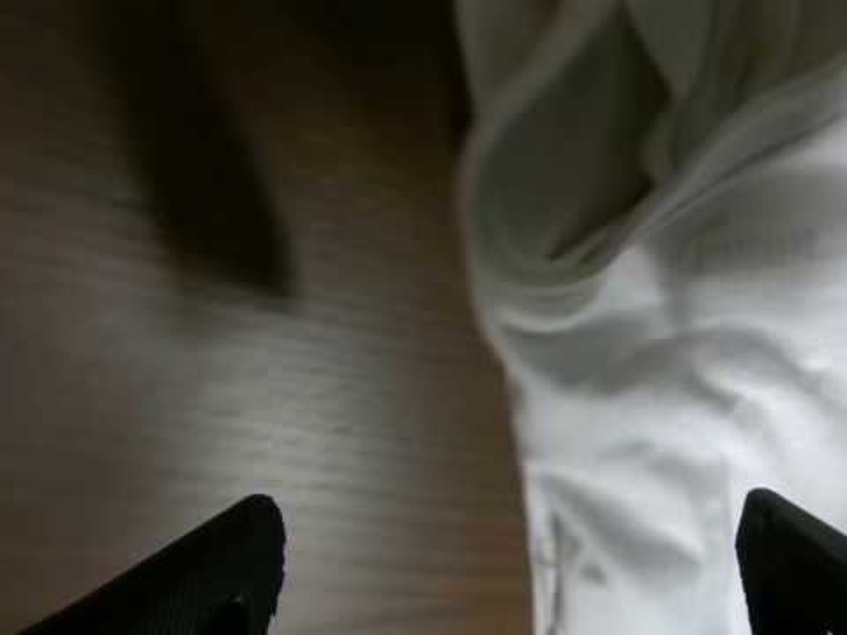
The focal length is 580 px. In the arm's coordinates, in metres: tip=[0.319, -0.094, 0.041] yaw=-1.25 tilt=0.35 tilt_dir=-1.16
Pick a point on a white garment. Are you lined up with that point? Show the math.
White garment: at (766, 284)
Where the gripper would land: (423, 373)
Offset right in the picture ≈ 0.101 m
Offset up in the picture ≈ 0.012 m
Picture right, in the arm's axes = (cos(yaw), sin(yaw)) = (cos(-1.25), sin(-1.25)) = (0.315, -0.949)
Picture up, in the arm's axes = (-sin(yaw), cos(yaw)) = (0.949, 0.315)
Move = offset right × picture right + offset up × picture up = 0.101 × (0.315, -0.949) + 0.012 × (0.949, 0.315) = (0.043, -0.092) m
Target = tip + move = (0.319, -0.094) + (0.043, -0.092) = (0.362, -0.186) m
Length of the move = √(0.043² + (-0.092)²) = 0.102 m
Lined up (within 0.02 m)? 0.102 ≥ 0.02, so no
